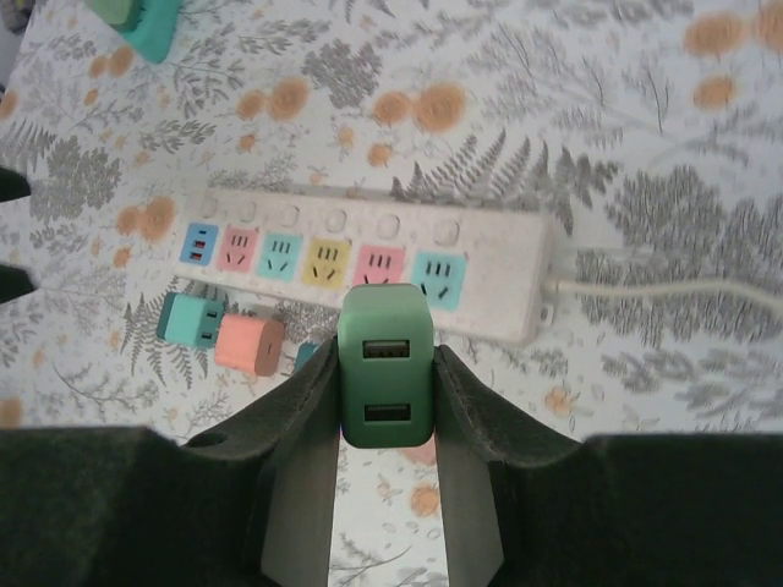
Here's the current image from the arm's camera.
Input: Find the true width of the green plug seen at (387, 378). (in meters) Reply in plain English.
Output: Just about 0.024 m.
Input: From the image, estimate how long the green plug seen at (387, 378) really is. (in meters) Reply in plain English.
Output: close to 0.047 m
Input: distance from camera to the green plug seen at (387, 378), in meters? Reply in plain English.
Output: Close to 0.125 m.
